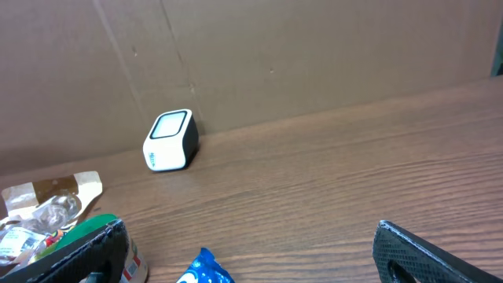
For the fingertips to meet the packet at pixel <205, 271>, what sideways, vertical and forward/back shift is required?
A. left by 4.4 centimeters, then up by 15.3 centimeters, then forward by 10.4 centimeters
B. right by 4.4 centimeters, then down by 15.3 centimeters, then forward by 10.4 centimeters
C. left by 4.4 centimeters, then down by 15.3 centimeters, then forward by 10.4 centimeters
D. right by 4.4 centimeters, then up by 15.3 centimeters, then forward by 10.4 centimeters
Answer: C.
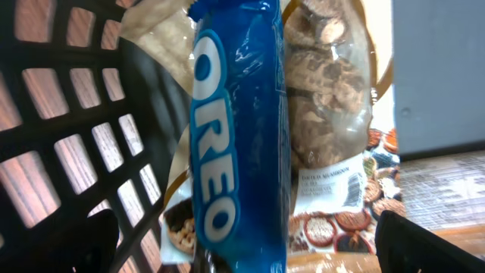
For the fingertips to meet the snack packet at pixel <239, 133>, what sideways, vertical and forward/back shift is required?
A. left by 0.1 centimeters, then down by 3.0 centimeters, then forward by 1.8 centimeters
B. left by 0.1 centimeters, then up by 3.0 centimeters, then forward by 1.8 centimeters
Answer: B.
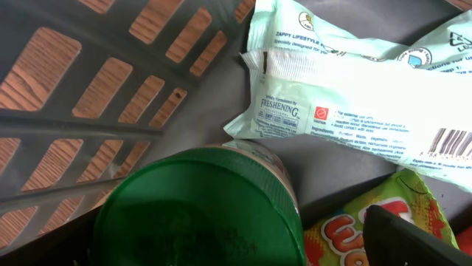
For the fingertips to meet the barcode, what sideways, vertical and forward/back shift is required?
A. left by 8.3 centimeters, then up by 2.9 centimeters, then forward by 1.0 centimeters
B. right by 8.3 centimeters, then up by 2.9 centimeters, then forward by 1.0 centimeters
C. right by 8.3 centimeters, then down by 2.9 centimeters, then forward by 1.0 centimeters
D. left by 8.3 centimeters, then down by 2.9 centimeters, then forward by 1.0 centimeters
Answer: B.
